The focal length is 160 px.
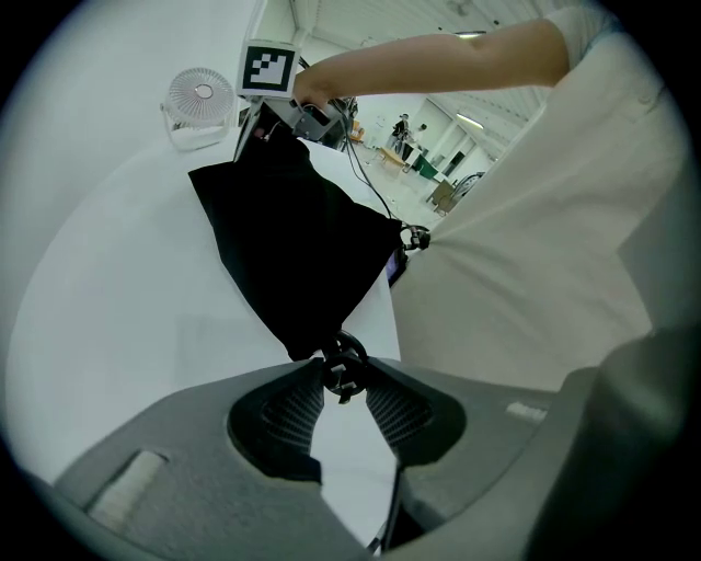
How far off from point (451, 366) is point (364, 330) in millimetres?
125

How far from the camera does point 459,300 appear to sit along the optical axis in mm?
199

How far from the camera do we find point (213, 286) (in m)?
0.14

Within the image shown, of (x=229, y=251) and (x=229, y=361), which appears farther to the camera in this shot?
(x=229, y=251)

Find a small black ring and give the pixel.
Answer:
(348, 354)

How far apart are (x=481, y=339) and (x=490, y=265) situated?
92mm

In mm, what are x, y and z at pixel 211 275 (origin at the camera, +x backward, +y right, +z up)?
(-148, -144, 3)

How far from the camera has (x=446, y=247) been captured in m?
0.25

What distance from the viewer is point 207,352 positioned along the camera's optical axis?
114 millimetres

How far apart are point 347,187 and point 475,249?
0.28 meters

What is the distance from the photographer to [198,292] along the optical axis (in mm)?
134

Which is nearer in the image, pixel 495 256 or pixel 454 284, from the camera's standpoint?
pixel 495 256

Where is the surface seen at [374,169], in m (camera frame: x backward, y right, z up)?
(-3.224, 0.590, 2.401)

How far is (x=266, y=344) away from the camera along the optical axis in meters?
0.14

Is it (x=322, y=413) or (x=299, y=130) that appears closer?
(x=322, y=413)

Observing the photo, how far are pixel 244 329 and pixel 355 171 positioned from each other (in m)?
0.44

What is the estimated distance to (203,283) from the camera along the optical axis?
0.459 feet

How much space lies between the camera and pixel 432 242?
0.29 meters
